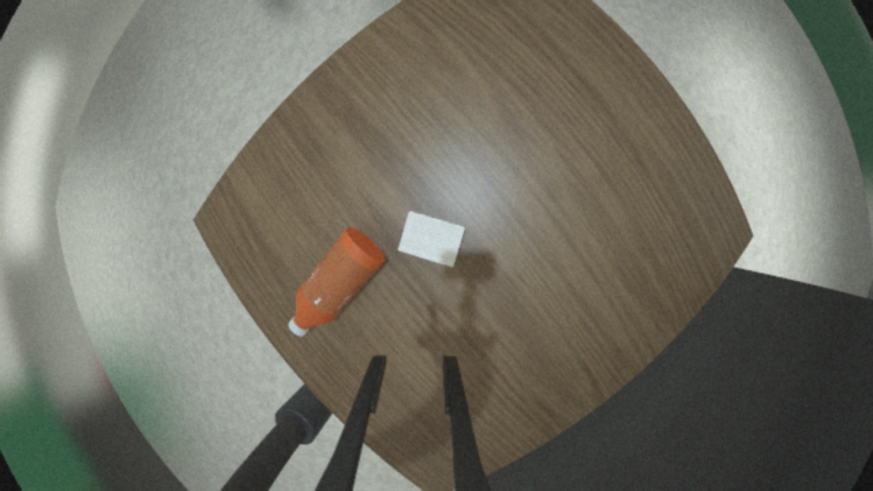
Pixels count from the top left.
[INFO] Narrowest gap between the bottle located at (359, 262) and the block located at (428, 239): 28 mm
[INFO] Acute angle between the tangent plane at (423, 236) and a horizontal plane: 0 deg
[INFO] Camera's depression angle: 83 deg
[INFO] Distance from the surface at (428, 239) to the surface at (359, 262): 90 mm
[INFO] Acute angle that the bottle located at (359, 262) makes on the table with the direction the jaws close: 47 deg
